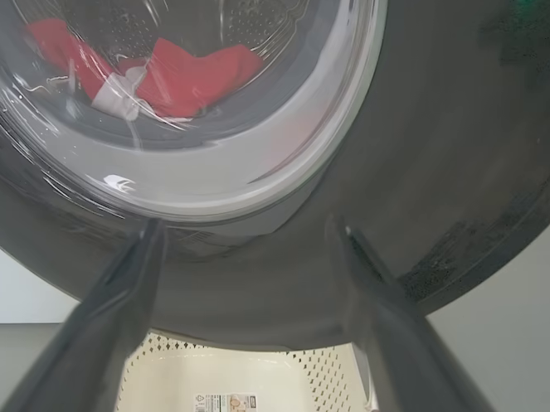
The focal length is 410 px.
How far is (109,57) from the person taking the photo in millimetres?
400

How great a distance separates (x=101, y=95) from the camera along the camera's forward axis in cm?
39.1

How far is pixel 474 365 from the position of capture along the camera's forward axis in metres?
0.65

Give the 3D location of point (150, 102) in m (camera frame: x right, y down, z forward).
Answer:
(-0.133, -0.110, 0.421)

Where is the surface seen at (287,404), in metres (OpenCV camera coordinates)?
(0.016, 0.264, 0.540)

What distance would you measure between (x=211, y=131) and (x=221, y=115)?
0.069 ft

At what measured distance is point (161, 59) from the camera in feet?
1.38

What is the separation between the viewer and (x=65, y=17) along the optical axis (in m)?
0.36

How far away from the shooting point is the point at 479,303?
0.75m

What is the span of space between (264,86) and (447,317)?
528 millimetres

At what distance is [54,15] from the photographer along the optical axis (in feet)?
1.16

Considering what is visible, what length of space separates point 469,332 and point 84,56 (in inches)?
27.62

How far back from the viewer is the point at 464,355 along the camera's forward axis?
25.93 inches

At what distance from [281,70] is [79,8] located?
0.20 m

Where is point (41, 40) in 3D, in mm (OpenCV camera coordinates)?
(-221, -157, 360)

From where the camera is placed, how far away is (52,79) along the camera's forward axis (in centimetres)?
36.7
